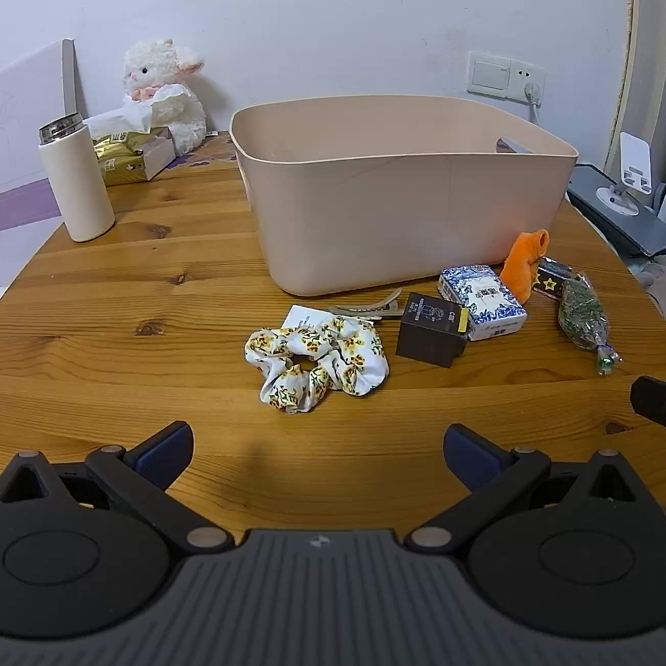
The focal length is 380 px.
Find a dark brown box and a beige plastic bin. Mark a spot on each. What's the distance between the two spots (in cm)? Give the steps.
Dark brown box: pixel (432, 331), depth ≈ 23.1 cm
Beige plastic bin: pixel (401, 195), depth ≈ 23.3 cm
Offset across the image ≈ 9.0 cm
Depth offset = 23.3 − 23.1 = 0.2 cm
Straight-line distance = √(offset across the image² + depth offset²) = √(9.0² + 0.2²) = 9.0 cm
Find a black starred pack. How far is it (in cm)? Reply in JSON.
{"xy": [550, 279], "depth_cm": 28.8}
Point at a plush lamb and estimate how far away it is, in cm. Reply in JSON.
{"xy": [166, 87], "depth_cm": 50.0}
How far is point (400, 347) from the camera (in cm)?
25.1
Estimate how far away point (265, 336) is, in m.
0.23
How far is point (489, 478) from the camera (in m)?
0.10
